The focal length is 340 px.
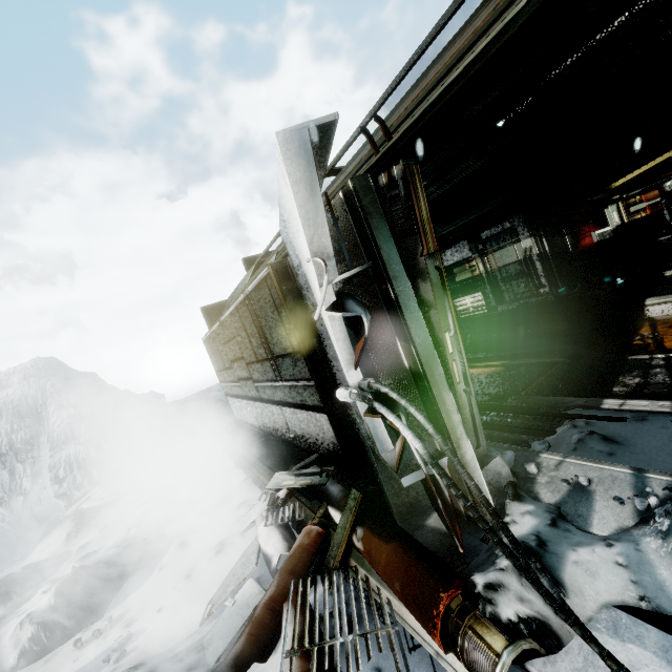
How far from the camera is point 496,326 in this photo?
9.26 metres

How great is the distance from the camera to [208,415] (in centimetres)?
1450

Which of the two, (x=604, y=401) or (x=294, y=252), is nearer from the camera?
(x=294, y=252)

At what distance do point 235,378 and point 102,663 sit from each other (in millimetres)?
5157

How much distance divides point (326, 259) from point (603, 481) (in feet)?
8.50

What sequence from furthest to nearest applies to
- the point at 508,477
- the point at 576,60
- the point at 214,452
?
the point at 214,452 > the point at 576,60 > the point at 508,477

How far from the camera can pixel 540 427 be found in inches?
169

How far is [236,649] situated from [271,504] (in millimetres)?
1829

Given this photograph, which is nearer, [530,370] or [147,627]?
[147,627]

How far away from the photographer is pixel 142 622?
3.46 m

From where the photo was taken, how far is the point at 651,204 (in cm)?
730

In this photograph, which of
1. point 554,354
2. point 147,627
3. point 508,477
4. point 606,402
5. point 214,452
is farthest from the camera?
point 214,452

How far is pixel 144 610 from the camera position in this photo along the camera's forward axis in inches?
143

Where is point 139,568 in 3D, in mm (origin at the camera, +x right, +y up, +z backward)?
(-2772, -3274, -4730)

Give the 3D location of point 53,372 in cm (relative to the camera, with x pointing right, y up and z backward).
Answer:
(-1055, -135, -1253)

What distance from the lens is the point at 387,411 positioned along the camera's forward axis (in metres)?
1.92

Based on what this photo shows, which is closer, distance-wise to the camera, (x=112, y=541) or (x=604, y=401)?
(x=604, y=401)

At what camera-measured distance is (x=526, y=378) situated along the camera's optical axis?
6051 millimetres

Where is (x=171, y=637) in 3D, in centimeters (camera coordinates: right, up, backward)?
(-149, -273, -304)

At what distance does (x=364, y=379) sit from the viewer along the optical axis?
7.51ft

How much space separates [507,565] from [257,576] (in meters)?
2.46

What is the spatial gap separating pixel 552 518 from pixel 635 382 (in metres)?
3.45

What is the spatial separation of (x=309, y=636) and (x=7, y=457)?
43.0 feet
